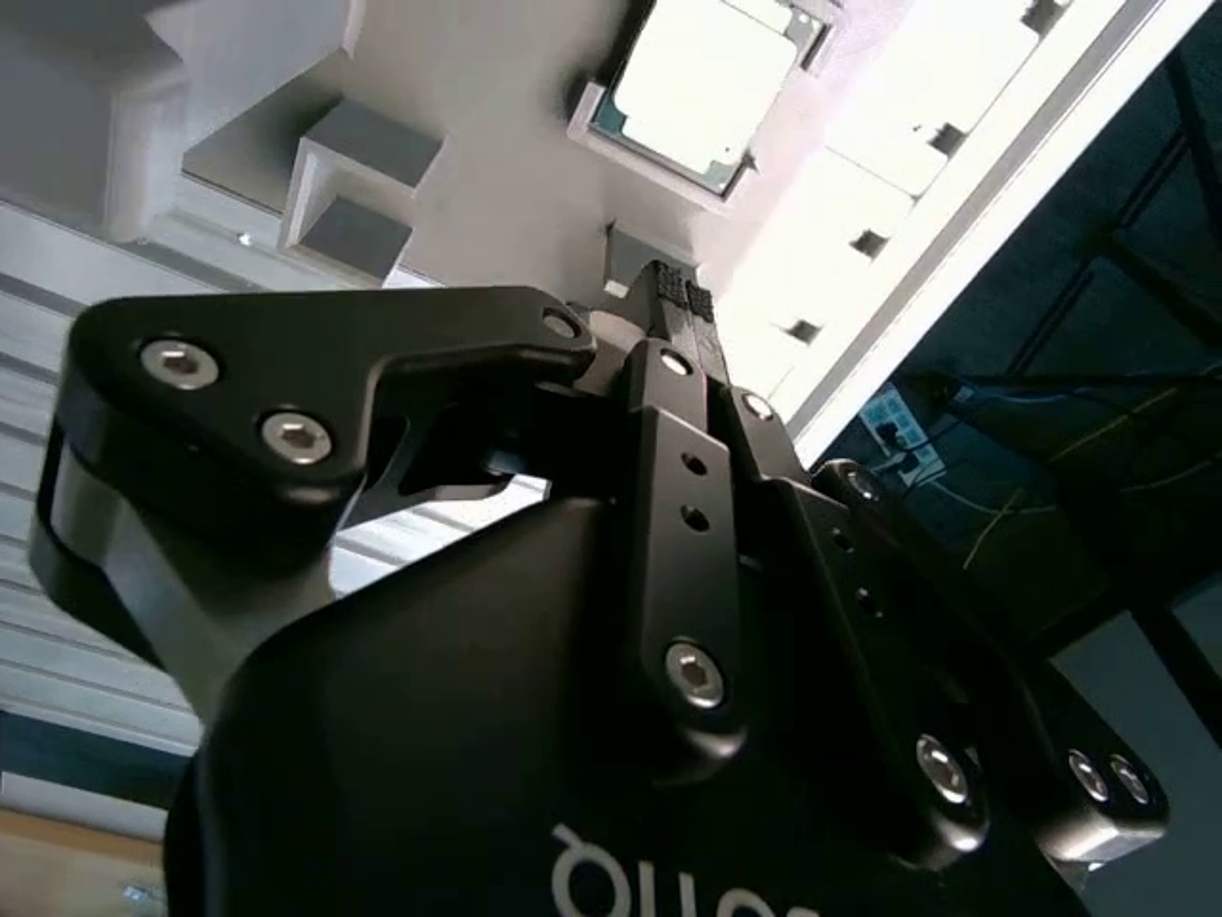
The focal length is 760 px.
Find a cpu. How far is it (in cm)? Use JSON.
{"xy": [697, 81], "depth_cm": 21.6}
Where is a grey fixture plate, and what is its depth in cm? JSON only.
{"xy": [506, 182], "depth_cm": 25.1}
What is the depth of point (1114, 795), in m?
0.089
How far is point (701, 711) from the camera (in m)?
0.068
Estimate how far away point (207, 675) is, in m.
0.069
